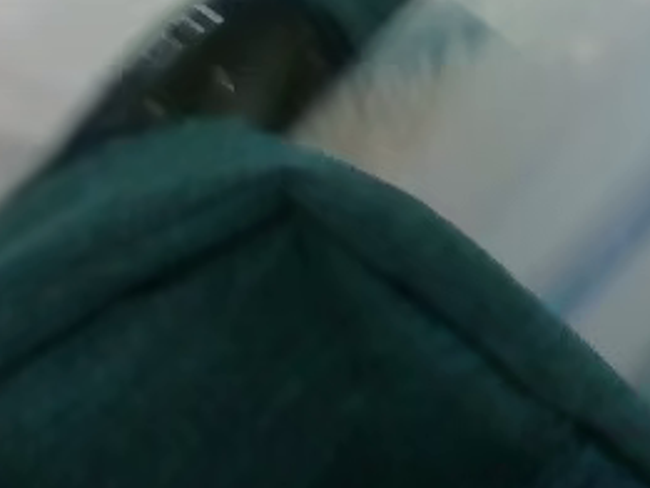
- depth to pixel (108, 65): 0.424 m
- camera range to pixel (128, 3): 0.441 m
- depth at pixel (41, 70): 0.403 m
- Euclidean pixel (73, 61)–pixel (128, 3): 0.036 m
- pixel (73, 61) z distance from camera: 0.414 m
